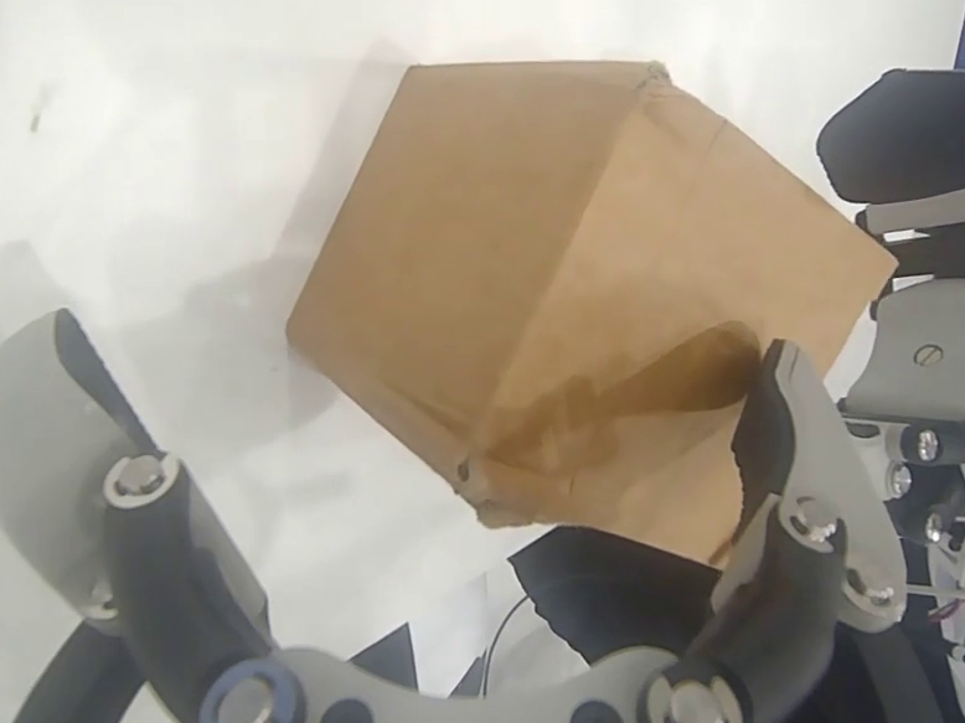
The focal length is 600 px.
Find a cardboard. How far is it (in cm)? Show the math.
Location: (558, 270)
Edge pixels: (461, 494), (693, 97)
Span in the image = sqrt((693 - 461)^2 + (494 - 97)^2) = 460 px
Physical span: about 7.9 cm
Depth = focal length * physical span / span in the image = 600 * 7.9 / 460 = 10.3 cm
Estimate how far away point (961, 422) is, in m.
0.17
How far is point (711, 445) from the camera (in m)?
0.13
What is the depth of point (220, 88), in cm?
12.9
